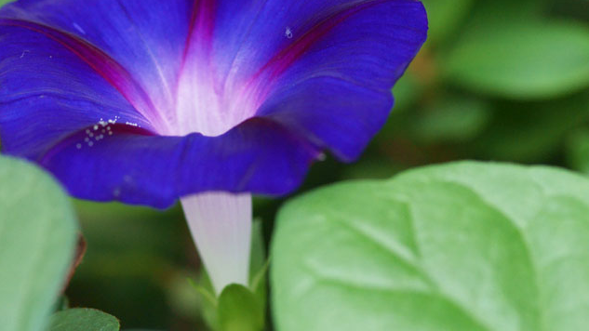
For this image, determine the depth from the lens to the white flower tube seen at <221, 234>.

roughly 190 millimetres

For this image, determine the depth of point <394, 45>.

roughly 184 millimetres

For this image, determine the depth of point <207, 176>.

roughly 168 millimetres

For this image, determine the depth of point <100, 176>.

roughly 172 millimetres

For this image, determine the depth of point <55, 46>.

roughly 196 millimetres

